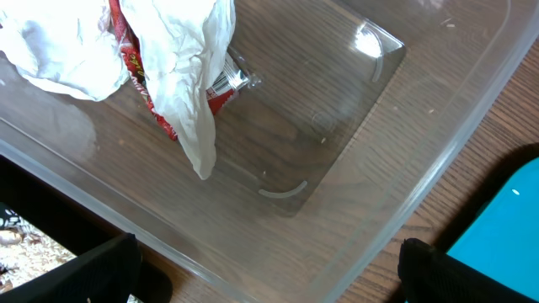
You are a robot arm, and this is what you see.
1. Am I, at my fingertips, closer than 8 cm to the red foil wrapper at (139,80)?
No
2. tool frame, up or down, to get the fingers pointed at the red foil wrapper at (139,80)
Up
